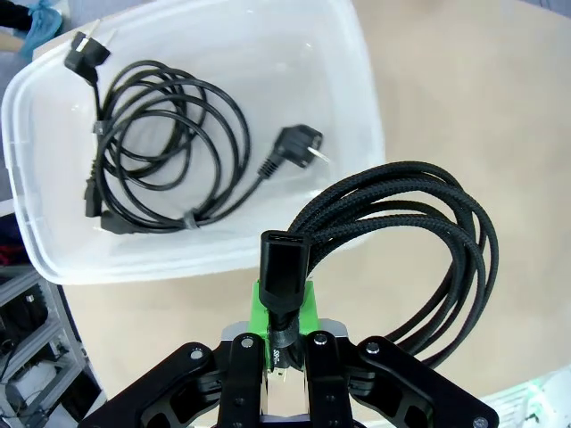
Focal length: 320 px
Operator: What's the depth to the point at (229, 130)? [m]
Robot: 0.298m
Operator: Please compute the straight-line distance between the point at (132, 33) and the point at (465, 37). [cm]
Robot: 35.2cm
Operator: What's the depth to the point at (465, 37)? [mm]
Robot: 293mm
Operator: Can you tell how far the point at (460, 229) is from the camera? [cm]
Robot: 13.0cm
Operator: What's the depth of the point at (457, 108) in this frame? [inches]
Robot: 12.4in
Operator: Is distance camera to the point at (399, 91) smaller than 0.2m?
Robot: no
